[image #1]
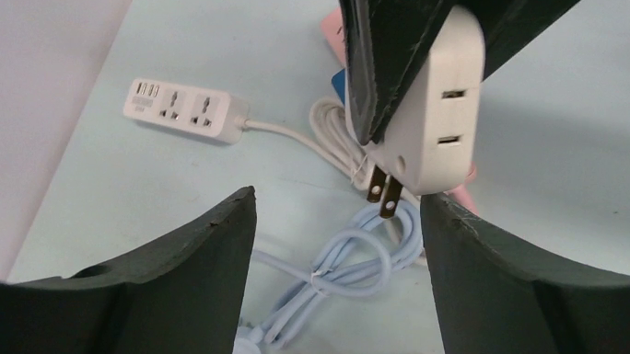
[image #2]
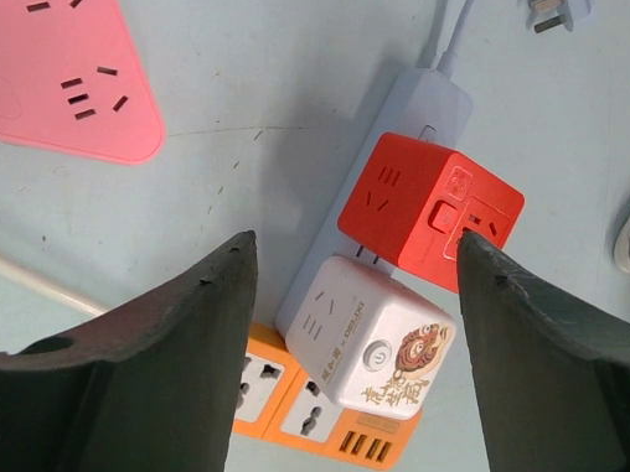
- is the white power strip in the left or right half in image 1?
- left
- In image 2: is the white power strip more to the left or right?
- right
